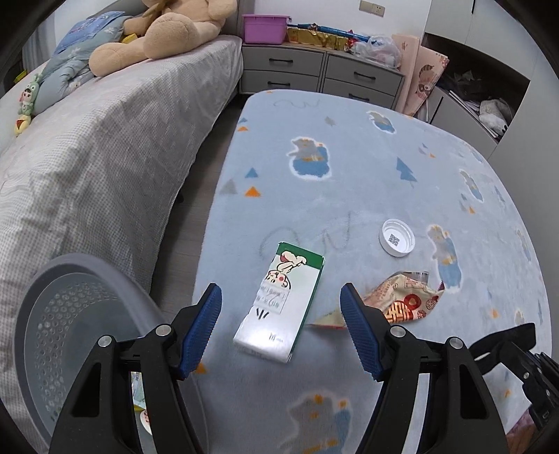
The physical width of the green-and-white carton @ x=268, y=333 comes out to 3.5 cm.
As for the green-and-white carton @ x=268, y=333 and the white cap @ x=397, y=238, the farther away is the white cap.
In camera coordinates, the snack wrapper @ x=402, y=298 has a depth of 14.4 cm.
